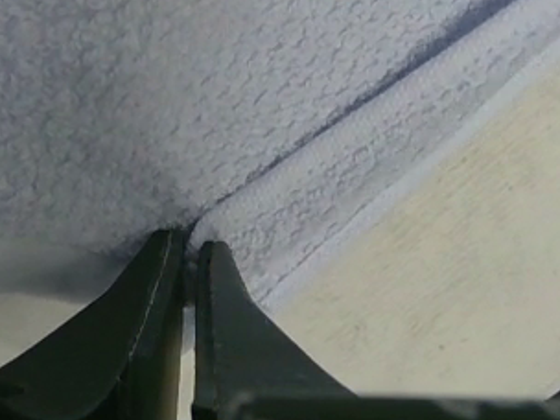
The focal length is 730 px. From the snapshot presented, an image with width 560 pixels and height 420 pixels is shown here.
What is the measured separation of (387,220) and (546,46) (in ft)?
0.178

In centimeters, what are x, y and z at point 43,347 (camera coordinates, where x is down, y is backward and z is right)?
(1.7, -8.8, -2.9)

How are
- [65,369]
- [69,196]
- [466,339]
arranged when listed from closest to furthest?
[65,369] → [69,196] → [466,339]

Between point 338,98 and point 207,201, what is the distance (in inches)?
1.35

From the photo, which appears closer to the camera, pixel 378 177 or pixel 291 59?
pixel 291 59

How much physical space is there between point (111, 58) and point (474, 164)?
0.102 metres

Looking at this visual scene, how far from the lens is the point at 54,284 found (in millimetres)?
146

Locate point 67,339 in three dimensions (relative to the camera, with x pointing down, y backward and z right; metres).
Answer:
(0.016, -0.090, -0.027)

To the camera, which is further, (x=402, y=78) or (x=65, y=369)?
(x=402, y=78)

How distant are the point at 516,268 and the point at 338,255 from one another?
0.250 ft

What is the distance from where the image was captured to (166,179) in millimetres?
142

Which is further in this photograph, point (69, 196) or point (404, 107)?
point (404, 107)

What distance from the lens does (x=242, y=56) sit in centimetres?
13.2

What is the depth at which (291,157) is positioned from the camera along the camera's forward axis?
0.152 metres

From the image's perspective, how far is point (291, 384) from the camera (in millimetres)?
80

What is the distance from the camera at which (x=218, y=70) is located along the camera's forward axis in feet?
0.431

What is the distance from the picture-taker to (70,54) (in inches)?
4.54

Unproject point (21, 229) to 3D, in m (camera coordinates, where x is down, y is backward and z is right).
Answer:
(0.004, -0.132, -0.049)

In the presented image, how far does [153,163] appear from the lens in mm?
138

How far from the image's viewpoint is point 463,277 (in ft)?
0.718

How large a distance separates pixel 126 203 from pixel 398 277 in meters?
0.090

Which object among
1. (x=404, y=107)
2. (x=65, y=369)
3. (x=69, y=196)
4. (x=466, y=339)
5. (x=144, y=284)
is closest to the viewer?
(x=65, y=369)
